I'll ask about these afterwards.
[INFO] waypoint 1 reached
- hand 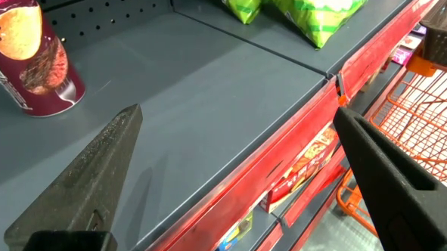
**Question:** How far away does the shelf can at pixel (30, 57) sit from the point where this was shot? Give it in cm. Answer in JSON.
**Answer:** {"result_cm": 20.3}

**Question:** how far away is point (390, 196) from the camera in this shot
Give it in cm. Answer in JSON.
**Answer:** {"result_cm": 8.4}

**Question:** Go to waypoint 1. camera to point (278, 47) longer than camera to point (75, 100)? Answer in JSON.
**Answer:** {"result": true}

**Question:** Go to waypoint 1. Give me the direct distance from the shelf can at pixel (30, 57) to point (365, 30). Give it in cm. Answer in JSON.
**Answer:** {"result_cm": 39.0}

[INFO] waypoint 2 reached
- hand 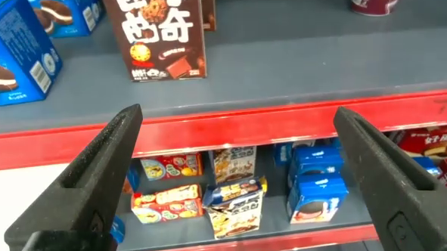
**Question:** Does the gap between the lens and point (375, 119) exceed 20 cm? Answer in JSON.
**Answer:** {"result": true}

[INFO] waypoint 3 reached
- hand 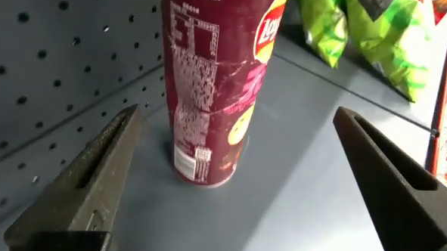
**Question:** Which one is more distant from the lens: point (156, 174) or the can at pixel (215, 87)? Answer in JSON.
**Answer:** {"result": "point (156, 174)"}

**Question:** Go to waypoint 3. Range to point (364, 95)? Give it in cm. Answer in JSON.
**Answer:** {"result_cm": 35.6}

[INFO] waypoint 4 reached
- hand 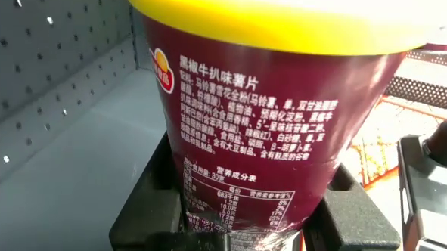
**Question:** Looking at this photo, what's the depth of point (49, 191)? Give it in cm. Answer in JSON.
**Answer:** {"result_cm": 20.6}

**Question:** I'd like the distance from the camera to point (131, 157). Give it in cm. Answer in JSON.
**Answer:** {"result_cm": 24.9}

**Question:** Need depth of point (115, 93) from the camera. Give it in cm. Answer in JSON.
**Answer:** {"result_cm": 31.5}

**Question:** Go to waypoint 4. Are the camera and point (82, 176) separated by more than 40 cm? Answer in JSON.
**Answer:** {"result": false}

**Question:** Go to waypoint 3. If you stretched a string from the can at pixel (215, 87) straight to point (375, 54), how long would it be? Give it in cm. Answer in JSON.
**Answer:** {"result_cm": 32.5}

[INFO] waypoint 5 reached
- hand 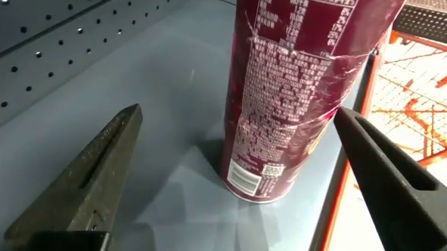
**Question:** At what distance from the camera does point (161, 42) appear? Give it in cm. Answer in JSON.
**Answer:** {"result_cm": 29.5}

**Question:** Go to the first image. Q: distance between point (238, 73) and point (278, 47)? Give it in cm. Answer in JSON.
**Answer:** {"result_cm": 7.9}

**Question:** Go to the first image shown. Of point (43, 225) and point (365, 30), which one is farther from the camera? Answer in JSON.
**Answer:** {"result": "point (365, 30)"}

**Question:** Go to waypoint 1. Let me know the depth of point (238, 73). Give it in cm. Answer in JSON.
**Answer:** {"result_cm": 27.9}

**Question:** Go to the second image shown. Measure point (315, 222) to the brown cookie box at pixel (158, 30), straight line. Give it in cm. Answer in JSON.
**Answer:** {"result_cm": 49.2}

